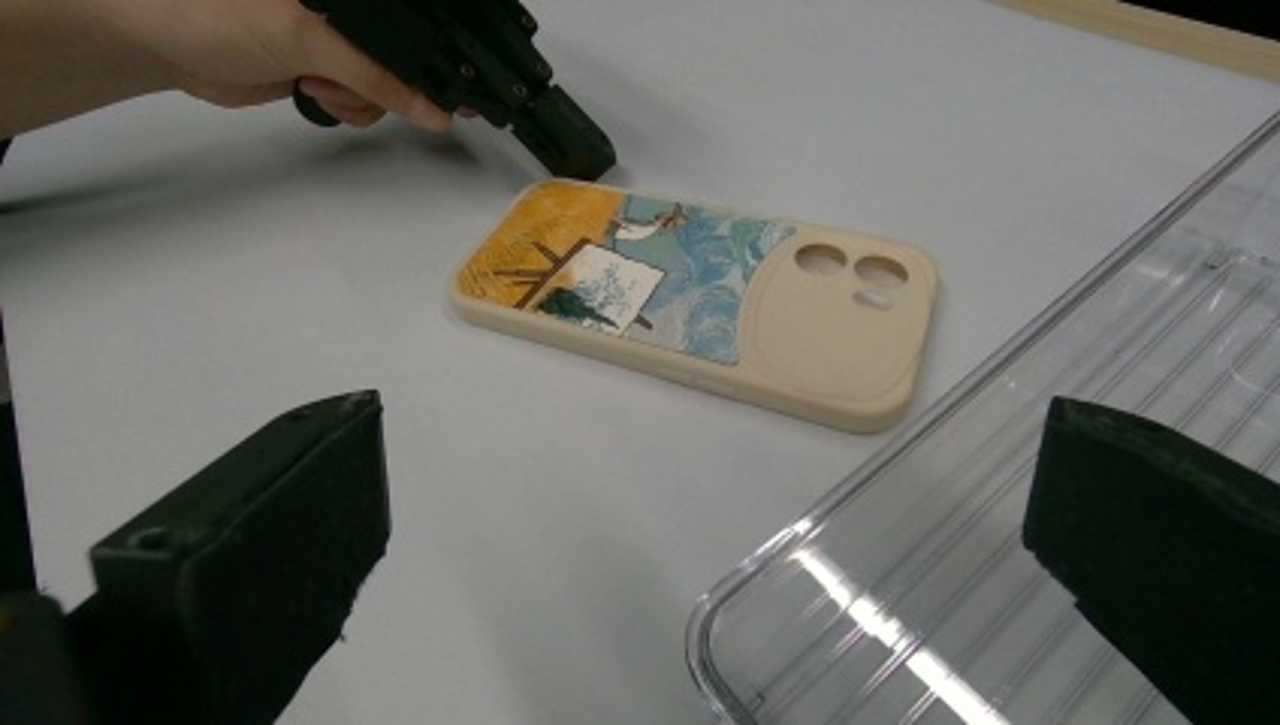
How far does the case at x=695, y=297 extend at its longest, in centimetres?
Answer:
Roughly 16.5 centimetres
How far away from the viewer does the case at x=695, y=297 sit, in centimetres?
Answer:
Roughly 22.8 centimetres
